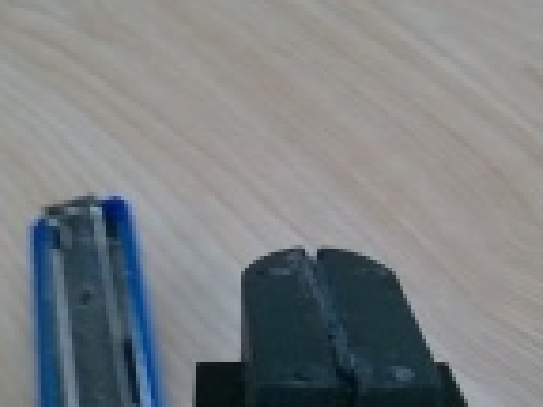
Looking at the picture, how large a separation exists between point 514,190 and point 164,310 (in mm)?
104

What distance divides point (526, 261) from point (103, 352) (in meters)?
0.112

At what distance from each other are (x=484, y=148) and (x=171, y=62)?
0.120 m

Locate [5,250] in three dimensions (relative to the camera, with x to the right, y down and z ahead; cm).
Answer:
(-8.1, 1.5, 24.8)

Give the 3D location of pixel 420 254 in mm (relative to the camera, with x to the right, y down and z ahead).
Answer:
(40, 14, 223)

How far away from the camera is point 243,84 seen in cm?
28.9

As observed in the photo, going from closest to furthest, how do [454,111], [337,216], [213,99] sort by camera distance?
[337,216] < [454,111] < [213,99]

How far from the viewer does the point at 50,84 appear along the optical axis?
30.7 cm

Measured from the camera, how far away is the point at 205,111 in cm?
28.2

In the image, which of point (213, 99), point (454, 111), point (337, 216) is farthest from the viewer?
point (213, 99)

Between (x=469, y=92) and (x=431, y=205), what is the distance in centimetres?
5.1

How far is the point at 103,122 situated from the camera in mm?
286

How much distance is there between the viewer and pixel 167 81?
297 millimetres

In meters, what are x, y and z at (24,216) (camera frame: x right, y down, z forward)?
(-0.078, 0.004, 0.257)

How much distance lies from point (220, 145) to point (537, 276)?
108 millimetres

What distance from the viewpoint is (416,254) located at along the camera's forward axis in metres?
0.223

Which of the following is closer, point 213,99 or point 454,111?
point 454,111

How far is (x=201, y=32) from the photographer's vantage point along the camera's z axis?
315mm

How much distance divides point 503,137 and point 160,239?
10.7 centimetres

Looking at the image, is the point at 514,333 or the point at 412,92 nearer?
the point at 514,333

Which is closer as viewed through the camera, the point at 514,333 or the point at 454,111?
the point at 514,333

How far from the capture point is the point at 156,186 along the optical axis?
0.257 m

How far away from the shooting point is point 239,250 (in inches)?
9.18
